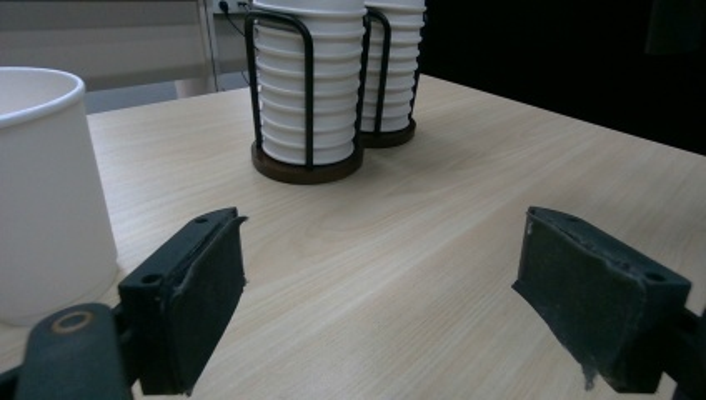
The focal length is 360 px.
distance camera to the single upright cup at pixel <45, 192>: 15.3 cm
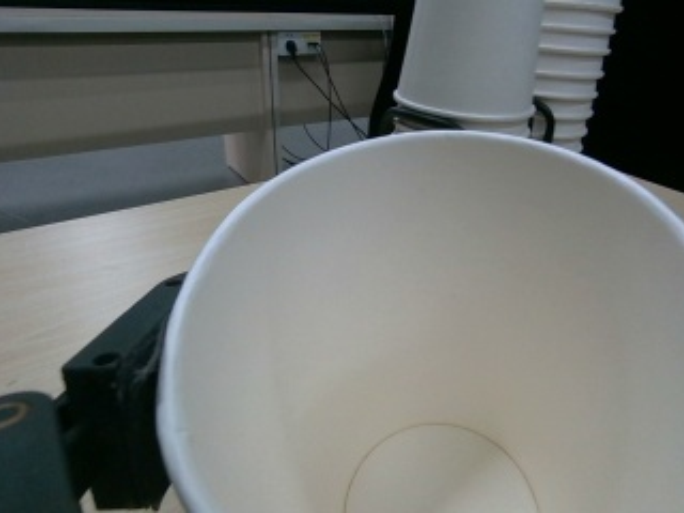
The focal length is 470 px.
distance camera to the cup at pixel <458, 343>: 10.7 cm
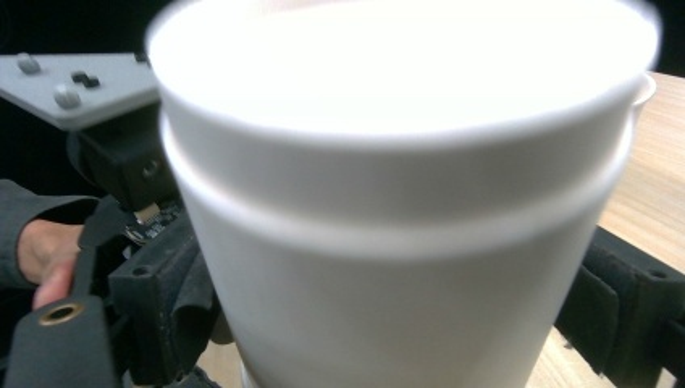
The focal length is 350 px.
distance camera to the cup at pixel <388, 282>: 4.8 cm
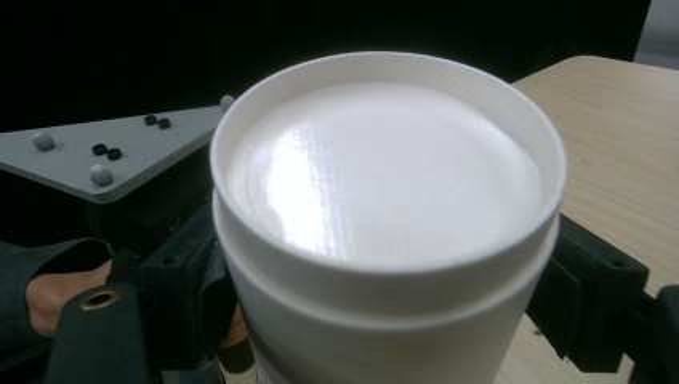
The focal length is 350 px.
distance camera to the spot at <594, 160>: 32.5 cm
